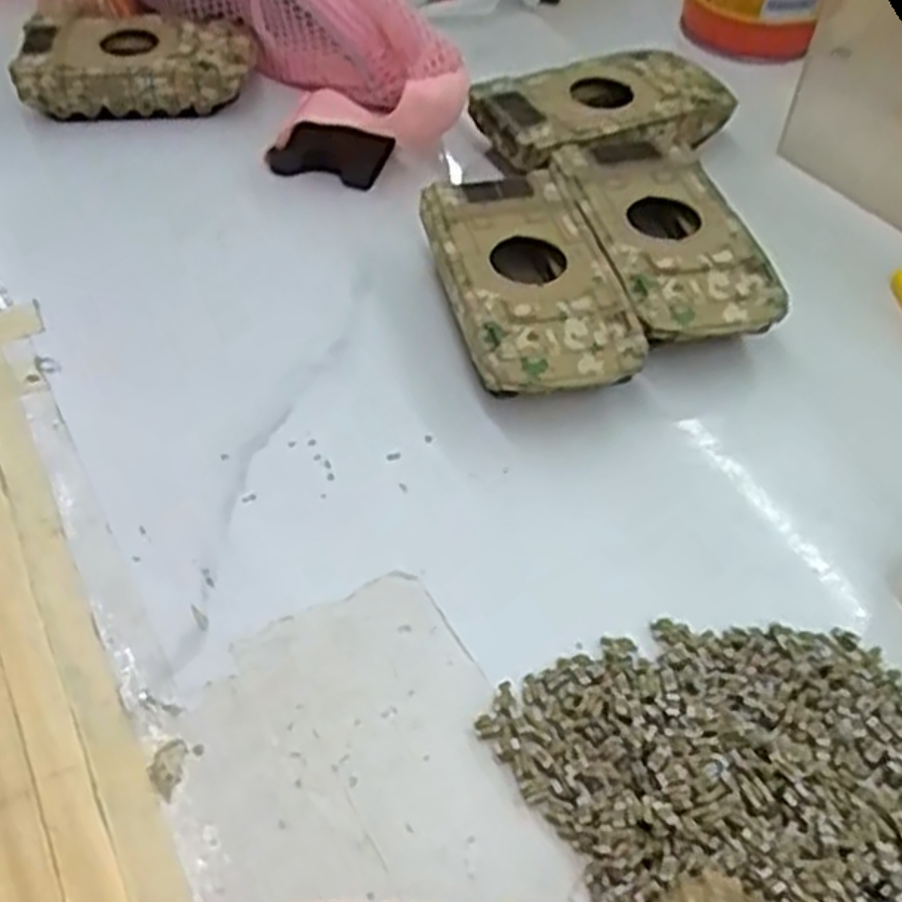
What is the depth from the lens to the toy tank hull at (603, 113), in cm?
40.0
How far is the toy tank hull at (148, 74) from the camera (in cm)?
43.4
